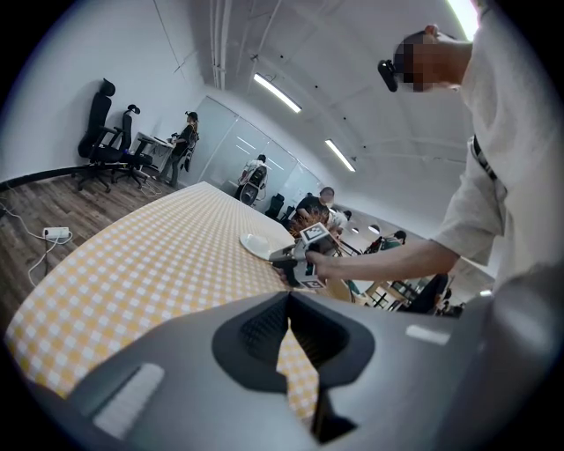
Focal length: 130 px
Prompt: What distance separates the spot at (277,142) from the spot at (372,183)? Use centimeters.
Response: 335.7 centimeters.

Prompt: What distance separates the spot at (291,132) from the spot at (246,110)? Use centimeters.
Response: 141.5 centimeters.

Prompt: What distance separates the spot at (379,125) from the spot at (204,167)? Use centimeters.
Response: 439.0 centimeters.

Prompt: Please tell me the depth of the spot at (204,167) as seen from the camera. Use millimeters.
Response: 2965 millimeters.

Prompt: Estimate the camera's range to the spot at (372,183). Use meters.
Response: 3.912 meters.

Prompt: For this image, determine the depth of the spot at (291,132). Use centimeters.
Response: 346.3 centimeters.

